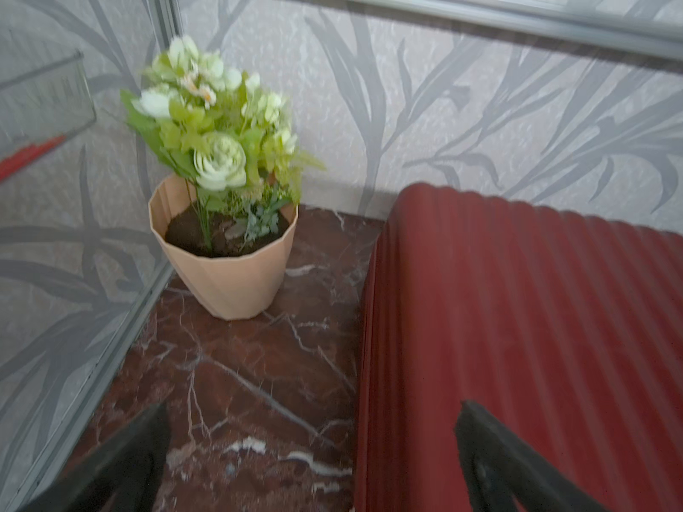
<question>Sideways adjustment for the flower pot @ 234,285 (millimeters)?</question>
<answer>100 millimeters to the left.</answer>
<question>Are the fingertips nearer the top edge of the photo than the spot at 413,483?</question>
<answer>Yes.</answer>
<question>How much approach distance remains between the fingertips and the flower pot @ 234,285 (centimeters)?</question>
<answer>25.8 centimeters.</answer>
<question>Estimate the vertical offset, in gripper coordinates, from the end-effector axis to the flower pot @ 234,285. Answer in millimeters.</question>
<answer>116 millimeters down.</answer>
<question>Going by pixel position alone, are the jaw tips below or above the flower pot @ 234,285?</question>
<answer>Below.</answer>
